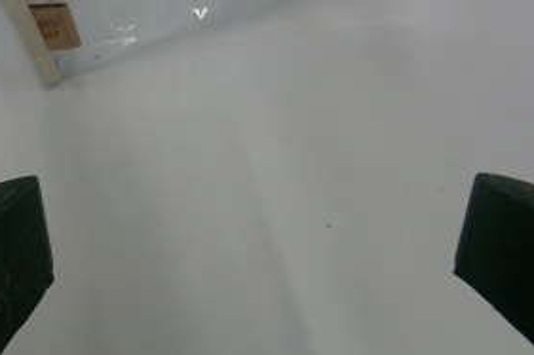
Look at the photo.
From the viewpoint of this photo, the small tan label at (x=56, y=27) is 204 mm away.
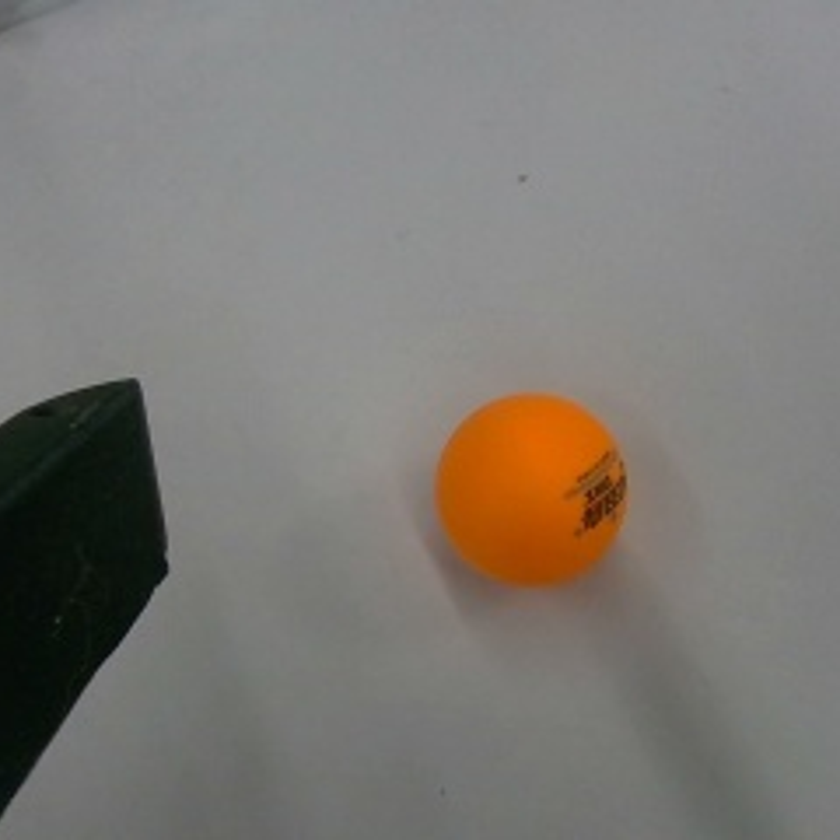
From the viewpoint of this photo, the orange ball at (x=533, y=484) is 143 mm away.
